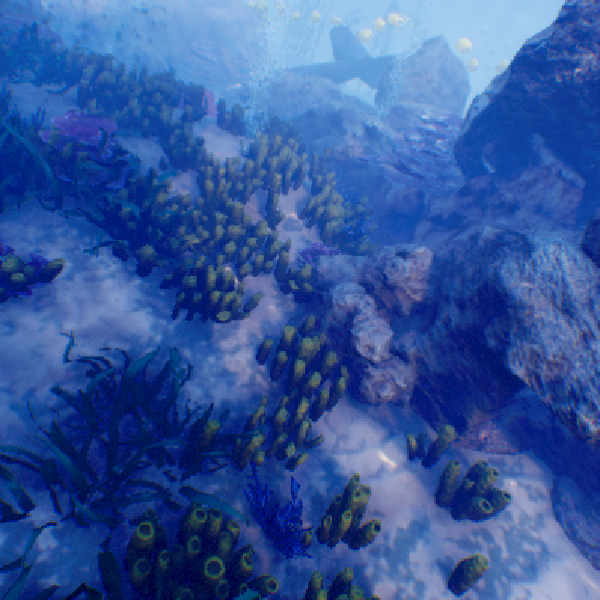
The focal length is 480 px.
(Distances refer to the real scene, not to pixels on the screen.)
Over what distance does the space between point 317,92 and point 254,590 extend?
1557cm

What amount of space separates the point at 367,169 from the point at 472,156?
9.33 ft

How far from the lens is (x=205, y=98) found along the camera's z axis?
434 inches

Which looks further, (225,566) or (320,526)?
(320,526)

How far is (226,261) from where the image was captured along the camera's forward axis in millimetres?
7197

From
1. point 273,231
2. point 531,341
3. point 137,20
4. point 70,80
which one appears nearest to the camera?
point 531,341

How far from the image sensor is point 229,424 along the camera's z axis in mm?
5717

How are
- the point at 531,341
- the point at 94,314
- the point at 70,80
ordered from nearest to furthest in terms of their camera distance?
1. the point at 531,341
2. the point at 94,314
3. the point at 70,80

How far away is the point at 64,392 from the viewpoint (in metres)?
4.88

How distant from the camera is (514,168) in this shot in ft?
26.2

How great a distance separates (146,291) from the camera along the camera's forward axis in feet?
21.0

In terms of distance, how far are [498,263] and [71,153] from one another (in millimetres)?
5669

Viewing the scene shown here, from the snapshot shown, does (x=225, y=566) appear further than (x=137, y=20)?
No

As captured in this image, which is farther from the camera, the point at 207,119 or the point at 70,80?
the point at 207,119

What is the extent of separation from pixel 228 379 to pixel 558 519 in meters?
4.31

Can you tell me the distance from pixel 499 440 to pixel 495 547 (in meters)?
1.41

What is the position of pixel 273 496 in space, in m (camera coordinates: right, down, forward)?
(-0.28, 2.05, 5.29)

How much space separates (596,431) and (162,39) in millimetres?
19564

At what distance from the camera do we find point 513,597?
16.8 feet

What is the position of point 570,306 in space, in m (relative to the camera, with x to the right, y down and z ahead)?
(2.73, 0.05, 4.88)

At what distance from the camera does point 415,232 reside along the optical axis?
8889 mm

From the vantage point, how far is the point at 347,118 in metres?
11.1

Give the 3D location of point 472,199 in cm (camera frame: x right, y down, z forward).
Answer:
(295, -174, 811)
